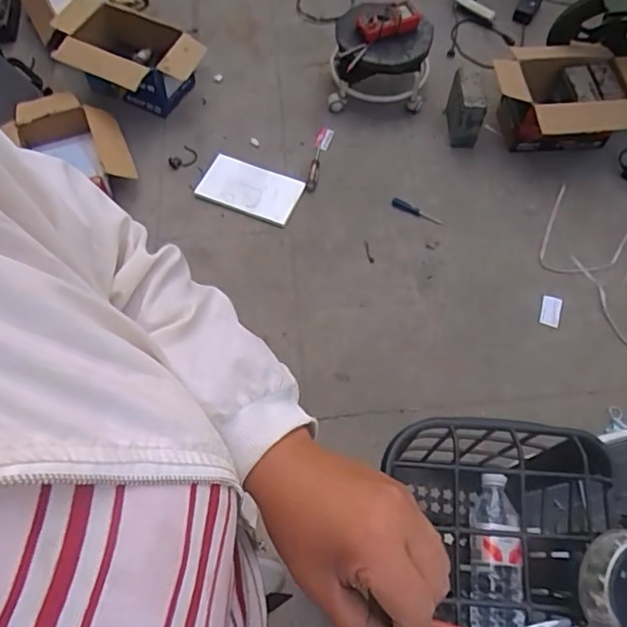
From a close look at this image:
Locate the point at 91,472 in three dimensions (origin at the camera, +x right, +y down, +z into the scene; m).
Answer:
(-0.083, 0.060, 0.209)

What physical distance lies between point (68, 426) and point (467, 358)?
4.674 ft

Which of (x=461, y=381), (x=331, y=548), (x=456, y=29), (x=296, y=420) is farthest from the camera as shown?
(x=456, y=29)

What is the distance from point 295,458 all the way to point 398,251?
54.44 inches

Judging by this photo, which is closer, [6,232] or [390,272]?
[6,232]

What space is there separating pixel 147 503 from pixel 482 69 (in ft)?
6.735

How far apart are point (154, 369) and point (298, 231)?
4.658ft

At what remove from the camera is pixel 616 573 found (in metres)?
0.527

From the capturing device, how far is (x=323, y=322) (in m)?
1.579

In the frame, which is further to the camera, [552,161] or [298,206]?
[552,161]

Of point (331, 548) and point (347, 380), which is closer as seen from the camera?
point (331, 548)

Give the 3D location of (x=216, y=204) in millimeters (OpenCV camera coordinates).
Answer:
(-303, -338, 1722)

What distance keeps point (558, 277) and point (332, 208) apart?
2.297ft

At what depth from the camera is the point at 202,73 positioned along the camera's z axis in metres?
1.965

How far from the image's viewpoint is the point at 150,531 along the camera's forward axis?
0.224 metres

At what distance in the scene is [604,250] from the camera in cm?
176.1

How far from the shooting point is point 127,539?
0.705 ft

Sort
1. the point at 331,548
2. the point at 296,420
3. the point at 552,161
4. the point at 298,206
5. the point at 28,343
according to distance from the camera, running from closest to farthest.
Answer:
the point at 28,343
the point at 331,548
the point at 296,420
the point at 298,206
the point at 552,161

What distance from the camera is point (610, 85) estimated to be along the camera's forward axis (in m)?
1.850

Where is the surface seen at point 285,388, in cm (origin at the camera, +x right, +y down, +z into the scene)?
(-1.8, 4.7, 35.1)

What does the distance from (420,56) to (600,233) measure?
0.813m

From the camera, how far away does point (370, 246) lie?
165.7 cm

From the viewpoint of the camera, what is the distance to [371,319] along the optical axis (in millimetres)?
1571
